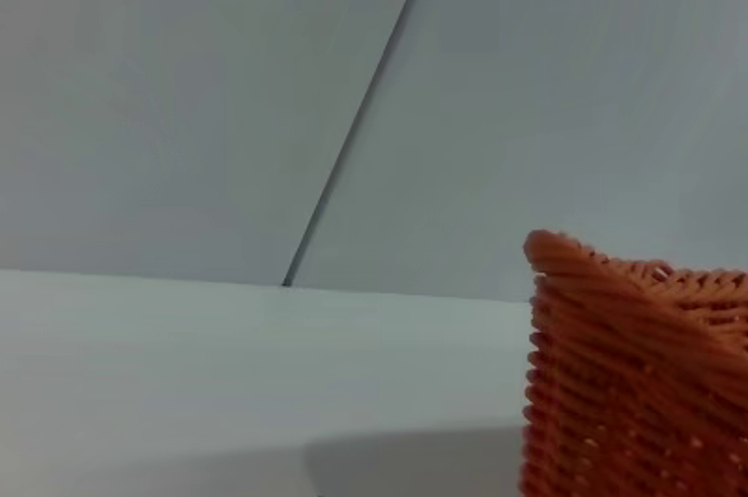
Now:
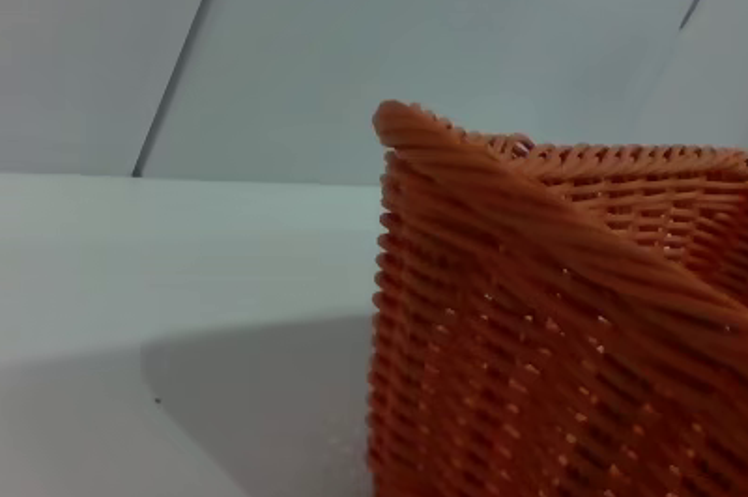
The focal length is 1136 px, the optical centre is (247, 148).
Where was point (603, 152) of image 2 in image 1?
[739, 277]
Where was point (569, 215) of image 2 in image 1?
[710, 342]
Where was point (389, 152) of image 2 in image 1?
[539, 276]
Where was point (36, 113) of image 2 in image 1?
[203, 228]
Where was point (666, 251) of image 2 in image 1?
out of view
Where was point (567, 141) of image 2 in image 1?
[704, 265]
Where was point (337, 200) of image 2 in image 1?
[474, 314]
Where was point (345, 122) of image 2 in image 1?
[481, 239]
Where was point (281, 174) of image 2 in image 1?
[420, 288]
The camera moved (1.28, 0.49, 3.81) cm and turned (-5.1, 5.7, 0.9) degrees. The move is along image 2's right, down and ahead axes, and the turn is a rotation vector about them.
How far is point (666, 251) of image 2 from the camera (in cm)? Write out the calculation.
Same point in image 1: out of view, so can't triangulate
Estimated depth ~ 41.3 cm
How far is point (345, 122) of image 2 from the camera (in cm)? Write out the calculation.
Same point in image 1: (481, 239)
Lens distortion: small
Corrected for the turn = (481, 239) rotated by (5.1, -5.7, -0.9) degrees = (365, 134)
Parallax in x = 365 - 345 = 20 px
Pixels from centre = 365 - 247 = 118 px
Depth = (focal length * move right - pixels from centre * move ahead) / parallax = (1136 * 1.28 - 118 * 3.81) / 20 = (1454.08 - 449.58) / 20 = 1004.5 / 20 = 50.2 cm
